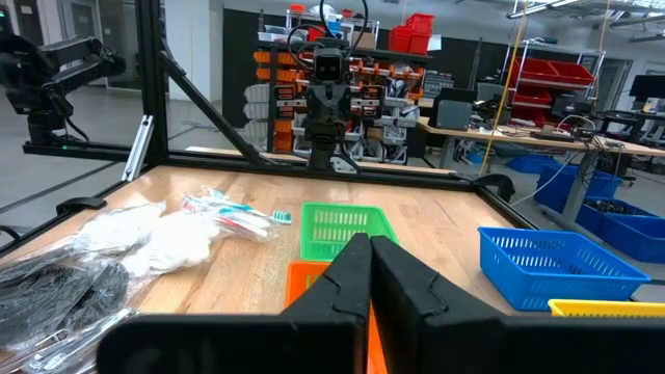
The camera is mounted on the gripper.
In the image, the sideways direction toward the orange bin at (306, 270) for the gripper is left.
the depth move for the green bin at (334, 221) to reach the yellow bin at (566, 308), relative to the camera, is closer
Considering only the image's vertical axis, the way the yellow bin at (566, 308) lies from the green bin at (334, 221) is down.
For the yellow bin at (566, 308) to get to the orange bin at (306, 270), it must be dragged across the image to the left.
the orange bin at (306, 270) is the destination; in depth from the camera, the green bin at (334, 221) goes closer
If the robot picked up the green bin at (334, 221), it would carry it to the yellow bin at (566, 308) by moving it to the right in the frame.
